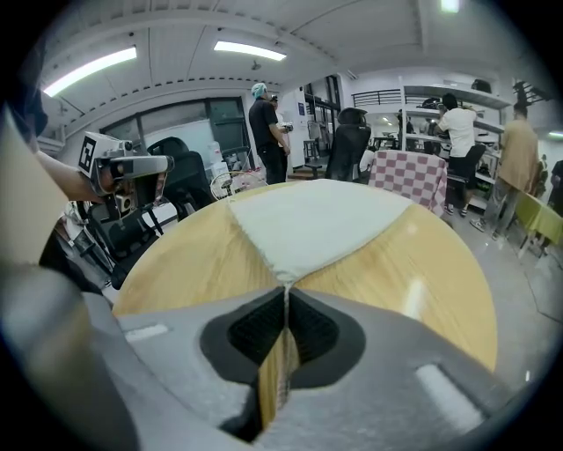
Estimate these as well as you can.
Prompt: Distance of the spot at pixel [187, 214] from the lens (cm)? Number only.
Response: 100.3

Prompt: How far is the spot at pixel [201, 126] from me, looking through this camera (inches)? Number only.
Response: 103.7

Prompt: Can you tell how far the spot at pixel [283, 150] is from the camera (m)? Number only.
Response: 1.541

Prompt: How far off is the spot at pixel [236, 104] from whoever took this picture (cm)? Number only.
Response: 289.6

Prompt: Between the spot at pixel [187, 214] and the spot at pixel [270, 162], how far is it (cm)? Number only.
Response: 106.3

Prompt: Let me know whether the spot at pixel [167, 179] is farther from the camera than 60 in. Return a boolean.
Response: false

